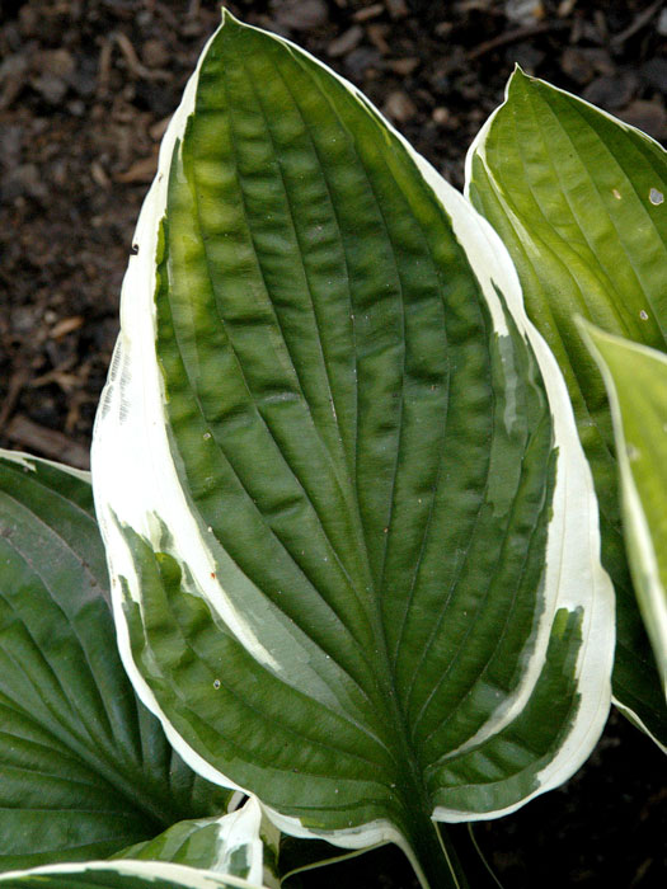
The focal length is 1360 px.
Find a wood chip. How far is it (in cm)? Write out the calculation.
Pixel: (47, 442)
Endpoints: (9, 424), (89, 461)
Size in pixels = √((89 - 9)² + (461 - 424)²) = 88 px
True size ≈ 2.0 cm
Depth = focal length · true size / size in pixels = 1360 · 2.0 / 88 = 30.9 cm
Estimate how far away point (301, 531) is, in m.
0.18
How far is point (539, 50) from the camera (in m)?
0.31
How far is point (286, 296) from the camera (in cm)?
17.9
